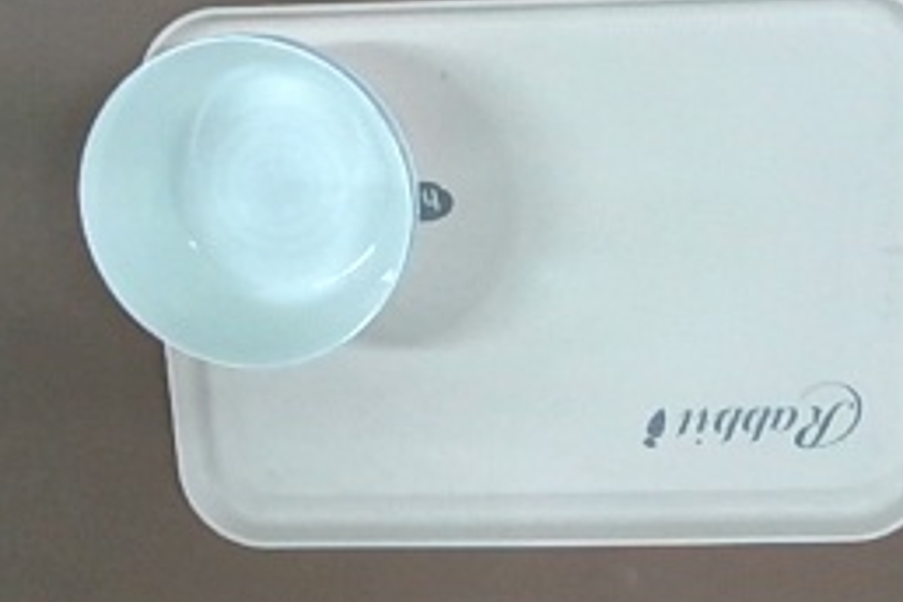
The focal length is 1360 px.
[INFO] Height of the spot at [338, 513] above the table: 0.0 centimeters
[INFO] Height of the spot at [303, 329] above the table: 4.3 centimeters
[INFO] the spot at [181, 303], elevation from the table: 4.8 centimeters
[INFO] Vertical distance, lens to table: 52.0 centimeters
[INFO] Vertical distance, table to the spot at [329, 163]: 1.7 centimeters
